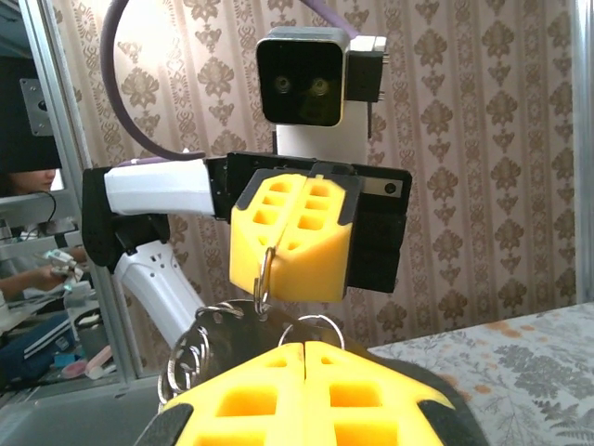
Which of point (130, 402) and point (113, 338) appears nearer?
point (130, 402)

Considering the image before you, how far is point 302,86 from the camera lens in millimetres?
173

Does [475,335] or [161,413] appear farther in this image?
[475,335]

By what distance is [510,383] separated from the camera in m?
0.554

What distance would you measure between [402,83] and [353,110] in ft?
1.965

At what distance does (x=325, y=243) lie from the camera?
0.447 feet

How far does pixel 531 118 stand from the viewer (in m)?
0.753

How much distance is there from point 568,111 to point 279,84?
839 mm

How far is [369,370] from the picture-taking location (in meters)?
0.074

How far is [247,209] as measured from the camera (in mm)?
153

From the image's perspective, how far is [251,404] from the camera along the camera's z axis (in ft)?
0.237

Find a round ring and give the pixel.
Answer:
(312, 327)

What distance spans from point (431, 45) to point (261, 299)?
0.748 meters

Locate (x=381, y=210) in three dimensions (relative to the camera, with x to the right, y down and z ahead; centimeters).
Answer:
(4.5, -0.7, 19.9)

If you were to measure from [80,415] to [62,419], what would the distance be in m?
0.031

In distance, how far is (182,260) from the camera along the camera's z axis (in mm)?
728

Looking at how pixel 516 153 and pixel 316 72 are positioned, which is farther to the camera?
pixel 516 153

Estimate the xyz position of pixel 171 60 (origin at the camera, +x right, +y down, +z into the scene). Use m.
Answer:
(-0.239, -0.301, 0.670)
